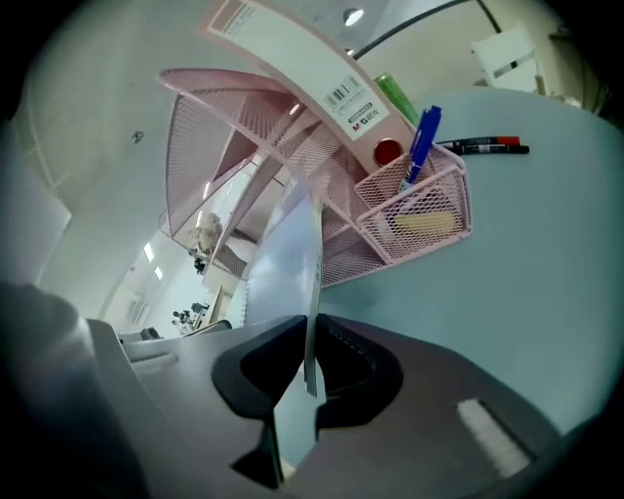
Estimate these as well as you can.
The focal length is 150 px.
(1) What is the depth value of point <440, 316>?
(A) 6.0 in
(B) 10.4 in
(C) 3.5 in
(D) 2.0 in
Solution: C
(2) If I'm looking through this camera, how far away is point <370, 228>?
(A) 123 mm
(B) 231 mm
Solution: A
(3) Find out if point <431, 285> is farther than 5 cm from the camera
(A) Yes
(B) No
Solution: A
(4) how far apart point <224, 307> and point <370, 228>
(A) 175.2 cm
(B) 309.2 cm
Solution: A
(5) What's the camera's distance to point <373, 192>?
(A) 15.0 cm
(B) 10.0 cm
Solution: A
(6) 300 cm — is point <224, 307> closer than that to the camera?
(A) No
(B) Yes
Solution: B
